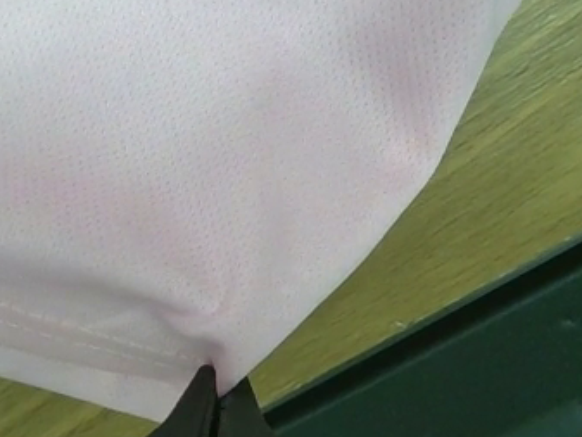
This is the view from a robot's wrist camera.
- How far off is pixel (377, 158) from whoever took this picture, in centimetres? Round it.
= 15
- Depth to pixel (496, 301), please. (in centimetres) Round it.
= 18
- So how far away from us is pixel (463, 358) in this picture, in centimetres? Round it.
= 18
- How far is pixel (479, 97) from where the picture was taken, in centimetres? Round it.
= 16
- Estimate the distance between the camera and pixel (258, 190). (in centimetres) Round it.
= 15
- What's the depth of pixel (228, 161) in this frame, in centimetres? Round it.
= 15
